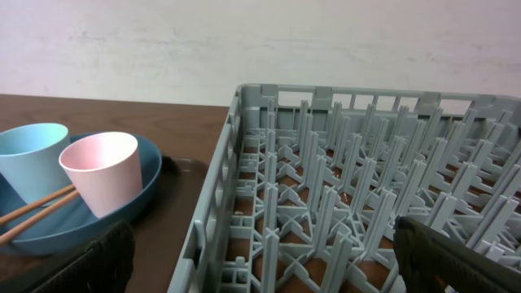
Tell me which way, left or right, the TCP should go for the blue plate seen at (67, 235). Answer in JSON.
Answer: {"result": "left"}
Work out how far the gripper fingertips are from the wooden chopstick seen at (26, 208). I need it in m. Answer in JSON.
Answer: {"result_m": 0.292}
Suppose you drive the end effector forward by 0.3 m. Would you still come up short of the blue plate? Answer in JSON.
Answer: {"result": false}
